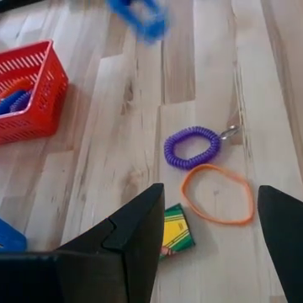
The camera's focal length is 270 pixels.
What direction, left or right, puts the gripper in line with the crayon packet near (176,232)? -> Left
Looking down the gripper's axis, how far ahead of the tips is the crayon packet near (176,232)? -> 8.7 cm
